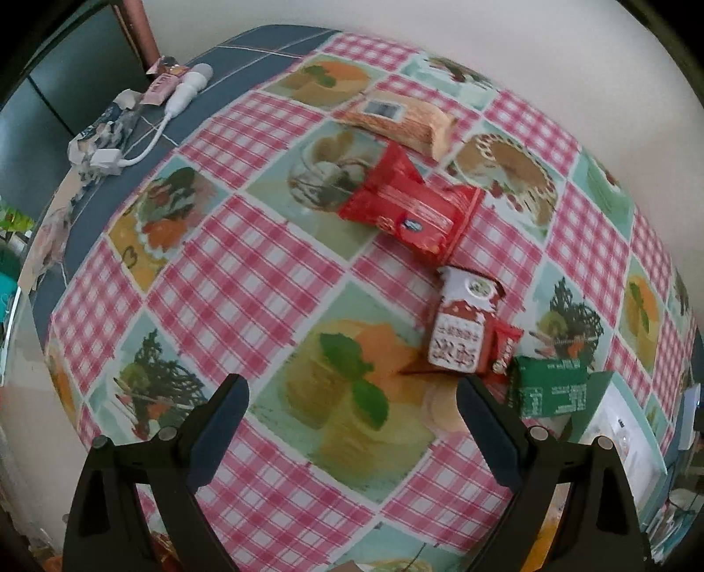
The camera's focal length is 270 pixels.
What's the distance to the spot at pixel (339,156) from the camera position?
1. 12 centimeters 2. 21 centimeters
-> 2. 21 centimeters
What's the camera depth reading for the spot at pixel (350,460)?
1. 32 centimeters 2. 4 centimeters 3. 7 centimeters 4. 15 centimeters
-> 4. 15 centimeters
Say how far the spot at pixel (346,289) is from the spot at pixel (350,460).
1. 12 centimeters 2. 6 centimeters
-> 1. 12 centimeters
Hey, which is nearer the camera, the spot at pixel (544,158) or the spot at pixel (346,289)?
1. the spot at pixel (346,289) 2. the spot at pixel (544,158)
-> 1. the spot at pixel (346,289)
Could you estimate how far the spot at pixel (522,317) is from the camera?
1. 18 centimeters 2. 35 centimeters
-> 1. 18 centimeters
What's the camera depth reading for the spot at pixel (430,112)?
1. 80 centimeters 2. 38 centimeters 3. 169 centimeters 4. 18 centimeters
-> 4. 18 centimeters
